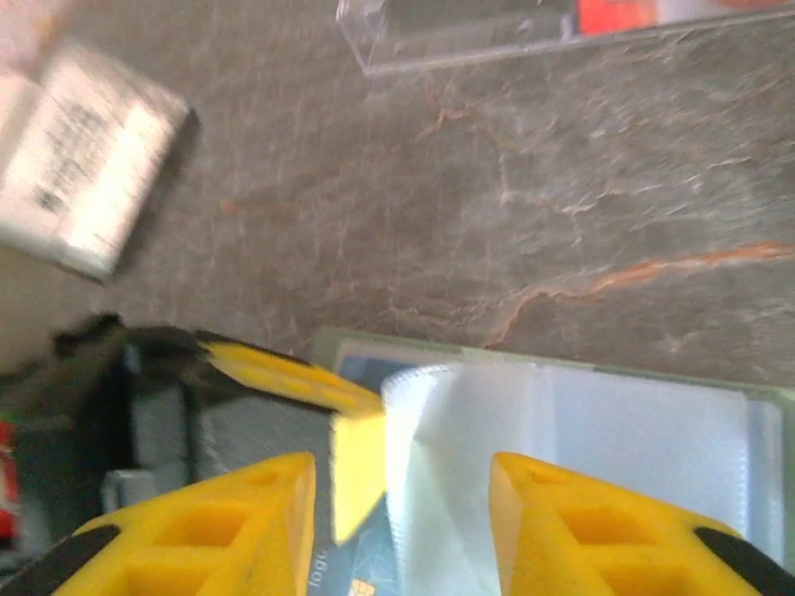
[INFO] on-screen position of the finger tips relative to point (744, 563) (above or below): Above.
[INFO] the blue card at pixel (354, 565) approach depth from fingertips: 1.3 inches.
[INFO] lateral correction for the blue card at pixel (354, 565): Left.
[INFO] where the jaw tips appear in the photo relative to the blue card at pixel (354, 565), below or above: Above.
